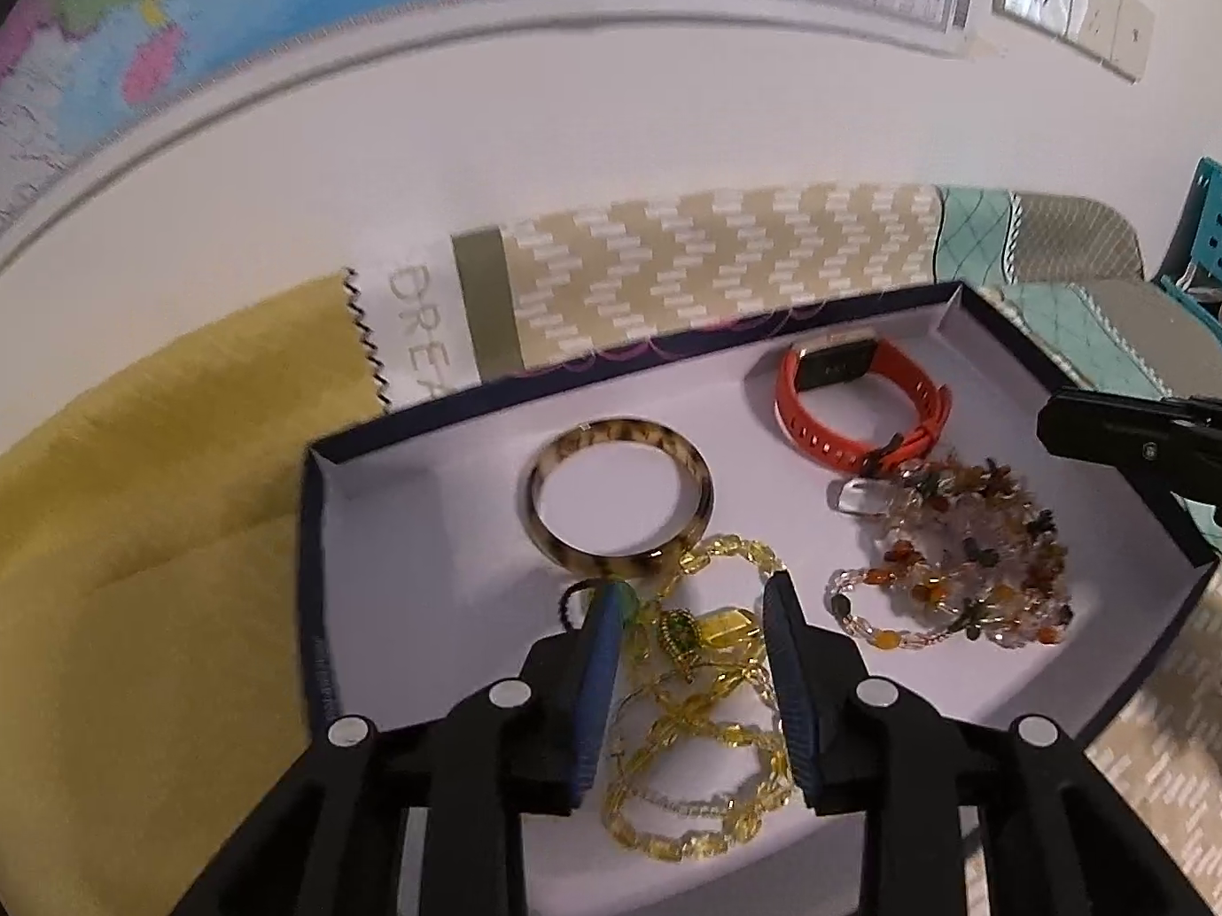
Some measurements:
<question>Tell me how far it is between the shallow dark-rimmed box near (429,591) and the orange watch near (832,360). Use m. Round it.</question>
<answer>Roughly 0.17 meters.</answer>
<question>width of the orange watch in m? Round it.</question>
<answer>Roughly 0.06 meters.</answer>
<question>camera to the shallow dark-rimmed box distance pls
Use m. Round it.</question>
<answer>Roughly 0.15 meters.</answer>
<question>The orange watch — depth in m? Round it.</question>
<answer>Roughly 0.21 meters.</answer>
